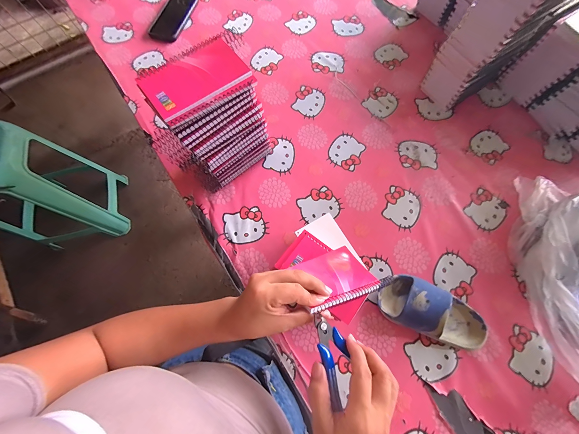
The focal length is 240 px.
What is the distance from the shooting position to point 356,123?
55.7cm

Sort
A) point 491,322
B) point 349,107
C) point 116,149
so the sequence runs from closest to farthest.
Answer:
point 491,322, point 349,107, point 116,149

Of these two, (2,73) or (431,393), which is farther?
(2,73)

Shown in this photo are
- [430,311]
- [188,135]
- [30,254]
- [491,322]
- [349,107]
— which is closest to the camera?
[188,135]

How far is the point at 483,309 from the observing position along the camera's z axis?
0.43 meters

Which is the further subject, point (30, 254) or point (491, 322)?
point (30, 254)

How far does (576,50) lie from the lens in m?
0.45

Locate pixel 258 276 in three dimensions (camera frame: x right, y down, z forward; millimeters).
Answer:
(-34, 67, 274)

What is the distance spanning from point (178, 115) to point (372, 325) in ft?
1.44

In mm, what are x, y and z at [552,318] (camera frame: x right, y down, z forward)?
(438, 170, 407)

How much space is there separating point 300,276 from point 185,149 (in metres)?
0.25

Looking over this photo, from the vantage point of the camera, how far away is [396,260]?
460 mm

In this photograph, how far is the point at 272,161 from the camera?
52.5 cm

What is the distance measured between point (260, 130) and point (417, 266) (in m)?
0.39

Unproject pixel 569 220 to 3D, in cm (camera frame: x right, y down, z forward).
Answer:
(46.1, 0.6, 40.2)

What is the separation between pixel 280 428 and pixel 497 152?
25.71 inches

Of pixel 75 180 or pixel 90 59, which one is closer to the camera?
pixel 90 59

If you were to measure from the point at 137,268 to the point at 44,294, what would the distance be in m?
0.42

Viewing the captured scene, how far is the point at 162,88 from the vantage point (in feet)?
1.05

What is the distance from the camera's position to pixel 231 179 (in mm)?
499

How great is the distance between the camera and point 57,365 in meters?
0.23

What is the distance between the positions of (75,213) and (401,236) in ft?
4.56

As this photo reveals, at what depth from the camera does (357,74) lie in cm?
60.3
